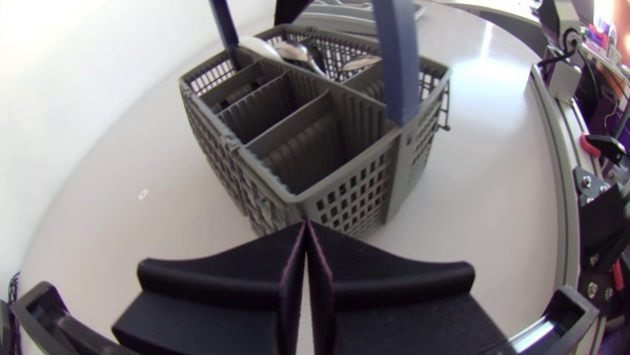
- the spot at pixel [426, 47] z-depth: 40 centimeters
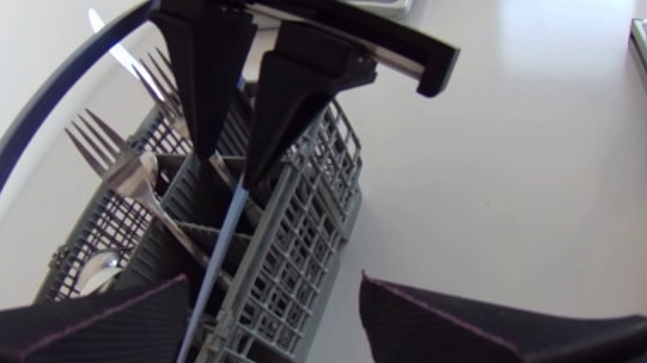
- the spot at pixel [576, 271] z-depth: 23 centimeters
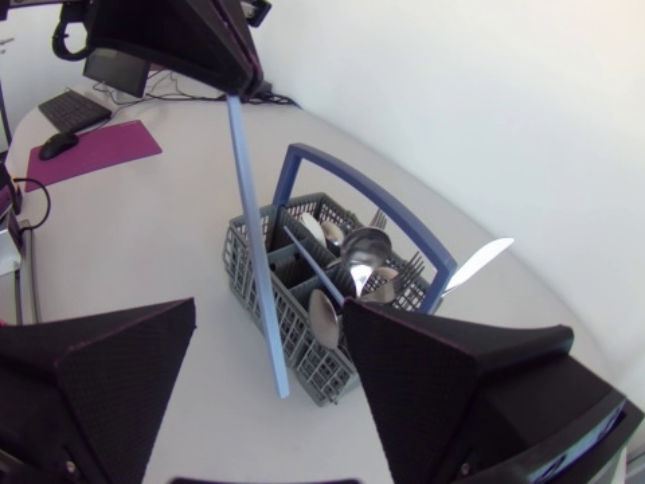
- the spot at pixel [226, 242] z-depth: 35 centimeters
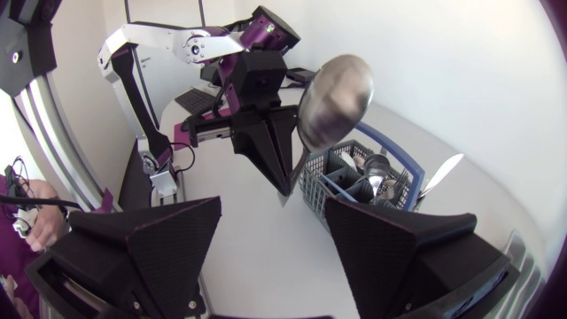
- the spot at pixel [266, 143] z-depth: 20 centimeters
